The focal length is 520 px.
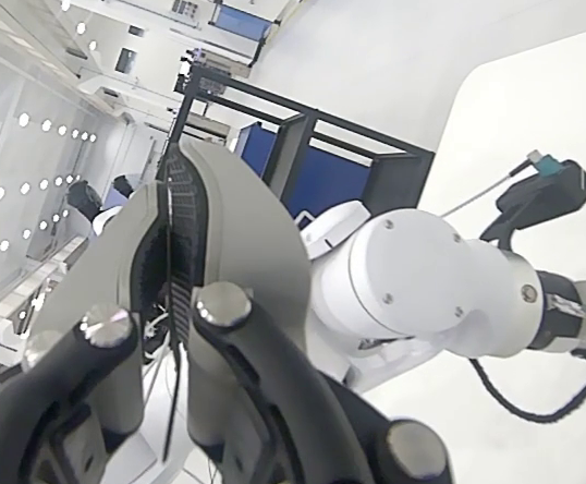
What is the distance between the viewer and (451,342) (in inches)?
15.08

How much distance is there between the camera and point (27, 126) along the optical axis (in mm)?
5898

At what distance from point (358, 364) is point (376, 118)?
2.997 metres

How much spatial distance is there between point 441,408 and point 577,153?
13.31 inches

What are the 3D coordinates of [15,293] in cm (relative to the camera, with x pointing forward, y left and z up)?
(631.9, 344.9, -72.7)

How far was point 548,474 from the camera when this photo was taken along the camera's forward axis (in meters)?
0.556

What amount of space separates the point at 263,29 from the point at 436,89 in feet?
13.441

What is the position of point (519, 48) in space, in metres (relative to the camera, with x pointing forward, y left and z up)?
(2.140, -0.859, 0.736)

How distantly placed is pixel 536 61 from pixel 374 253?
569 mm

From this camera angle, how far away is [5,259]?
612.4cm

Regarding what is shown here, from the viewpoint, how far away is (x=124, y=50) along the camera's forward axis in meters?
5.773

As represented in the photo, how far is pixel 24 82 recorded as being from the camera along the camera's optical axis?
5.789 meters

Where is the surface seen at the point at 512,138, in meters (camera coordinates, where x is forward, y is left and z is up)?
(0.768, -0.292, 0.140)

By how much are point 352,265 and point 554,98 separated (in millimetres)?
503

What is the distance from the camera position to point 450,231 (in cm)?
35.4

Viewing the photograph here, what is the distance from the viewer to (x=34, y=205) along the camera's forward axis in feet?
20.174

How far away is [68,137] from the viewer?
611.7cm

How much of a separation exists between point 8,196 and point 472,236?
6388 millimetres
